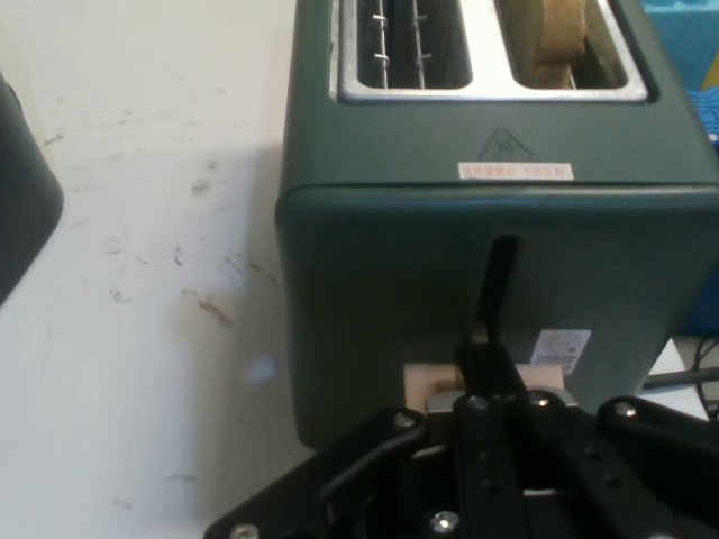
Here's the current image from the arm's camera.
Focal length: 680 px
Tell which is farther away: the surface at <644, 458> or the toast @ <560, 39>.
The toast @ <560, 39>, I'd say.
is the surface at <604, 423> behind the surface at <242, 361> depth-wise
no
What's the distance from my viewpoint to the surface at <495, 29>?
Maybe 23.1 cm.
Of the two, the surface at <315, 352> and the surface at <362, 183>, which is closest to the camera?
Closer: the surface at <362, 183>
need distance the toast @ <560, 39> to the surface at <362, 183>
Close to 9.7 cm.
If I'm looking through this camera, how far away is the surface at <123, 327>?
Somewhere near 34.3 cm.
